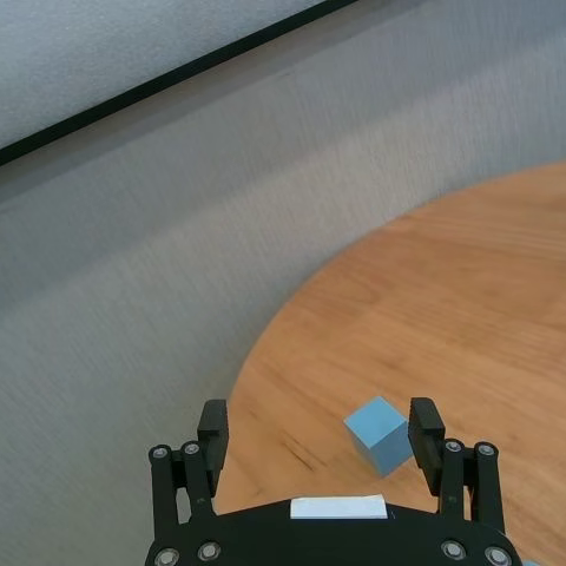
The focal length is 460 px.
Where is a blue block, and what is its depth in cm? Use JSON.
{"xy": [377, 427], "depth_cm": 28.5}
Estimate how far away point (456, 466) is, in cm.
13.4
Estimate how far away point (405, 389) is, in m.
0.34
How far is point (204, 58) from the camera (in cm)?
40.5
